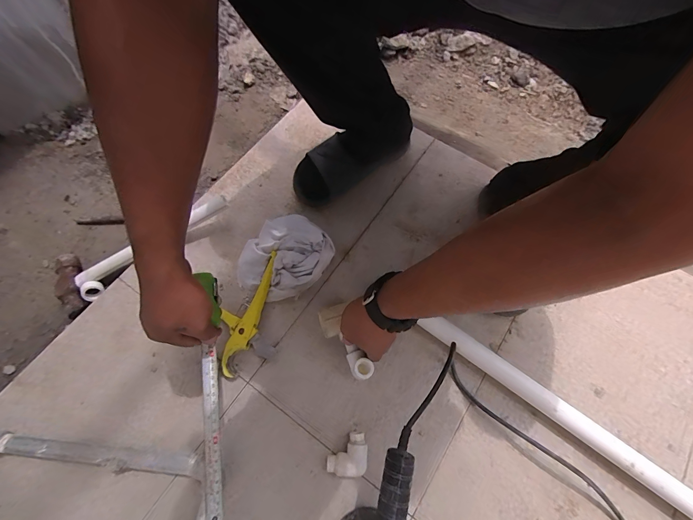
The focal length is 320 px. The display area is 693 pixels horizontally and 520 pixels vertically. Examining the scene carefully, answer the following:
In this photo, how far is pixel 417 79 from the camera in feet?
2.72

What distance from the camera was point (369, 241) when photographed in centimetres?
61.2

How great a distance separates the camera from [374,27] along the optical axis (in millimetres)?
530

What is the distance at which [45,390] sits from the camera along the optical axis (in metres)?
0.52

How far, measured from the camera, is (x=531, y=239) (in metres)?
0.21

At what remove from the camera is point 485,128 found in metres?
0.77

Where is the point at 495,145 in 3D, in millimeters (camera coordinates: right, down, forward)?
(345, -267, 747)

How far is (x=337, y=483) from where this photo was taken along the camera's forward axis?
462 millimetres

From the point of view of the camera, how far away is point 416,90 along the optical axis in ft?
2.69

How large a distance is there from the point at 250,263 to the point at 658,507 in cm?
71.3

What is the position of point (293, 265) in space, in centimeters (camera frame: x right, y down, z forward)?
(-9.1, 0.9, 54.8)

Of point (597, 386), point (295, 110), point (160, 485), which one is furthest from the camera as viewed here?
point (295, 110)

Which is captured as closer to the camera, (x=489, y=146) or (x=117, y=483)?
(x=117, y=483)

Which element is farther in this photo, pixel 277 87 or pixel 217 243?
pixel 277 87

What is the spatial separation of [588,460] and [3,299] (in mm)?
1045

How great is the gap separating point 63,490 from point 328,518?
38.8 centimetres

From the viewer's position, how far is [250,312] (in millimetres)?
517

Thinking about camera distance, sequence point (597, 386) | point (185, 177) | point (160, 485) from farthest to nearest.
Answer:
point (597, 386) > point (160, 485) > point (185, 177)

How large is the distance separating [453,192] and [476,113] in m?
0.28

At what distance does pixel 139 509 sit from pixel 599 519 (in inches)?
25.54

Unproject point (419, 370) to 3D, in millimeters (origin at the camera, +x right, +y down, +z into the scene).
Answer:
(118, 179, 520)

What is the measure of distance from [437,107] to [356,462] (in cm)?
77.9

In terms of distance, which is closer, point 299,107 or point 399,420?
point 399,420
